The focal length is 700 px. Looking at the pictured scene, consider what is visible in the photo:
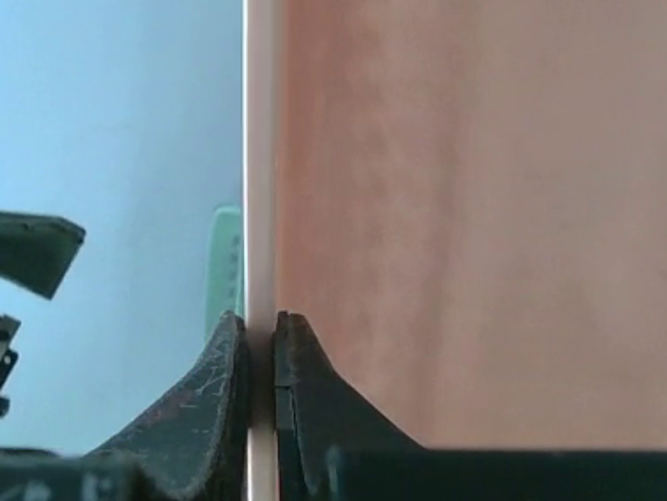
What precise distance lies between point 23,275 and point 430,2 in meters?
0.211

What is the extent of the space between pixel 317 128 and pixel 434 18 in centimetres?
4.3

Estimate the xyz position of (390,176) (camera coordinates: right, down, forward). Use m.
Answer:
(0.016, -0.021, 0.200)

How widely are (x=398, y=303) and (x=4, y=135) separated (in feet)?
2.486

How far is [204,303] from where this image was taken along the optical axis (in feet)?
2.997

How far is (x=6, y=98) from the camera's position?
2.685 feet

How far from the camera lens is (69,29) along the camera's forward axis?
2.718 ft

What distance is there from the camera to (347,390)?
0.326 ft

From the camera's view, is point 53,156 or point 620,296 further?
point 53,156

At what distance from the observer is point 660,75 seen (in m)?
0.196

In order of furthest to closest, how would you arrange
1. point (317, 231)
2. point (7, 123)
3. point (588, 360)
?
point (7, 123) > point (588, 360) > point (317, 231)

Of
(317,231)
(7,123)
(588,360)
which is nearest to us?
(317,231)

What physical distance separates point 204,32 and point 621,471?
901mm

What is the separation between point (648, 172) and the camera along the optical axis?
20.6 cm

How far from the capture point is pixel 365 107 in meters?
0.192

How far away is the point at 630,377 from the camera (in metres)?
0.231

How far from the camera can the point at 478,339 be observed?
22.2 cm

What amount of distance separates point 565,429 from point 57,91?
77.3 cm

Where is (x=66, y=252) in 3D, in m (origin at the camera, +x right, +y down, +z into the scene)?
(-0.112, 0.001, 0.283)

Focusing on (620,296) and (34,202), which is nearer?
(620,296)

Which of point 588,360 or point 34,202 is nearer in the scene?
point 588,360

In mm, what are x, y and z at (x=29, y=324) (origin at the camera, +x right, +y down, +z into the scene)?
(-385, 94, 856)

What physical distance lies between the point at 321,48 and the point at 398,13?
0.023 m
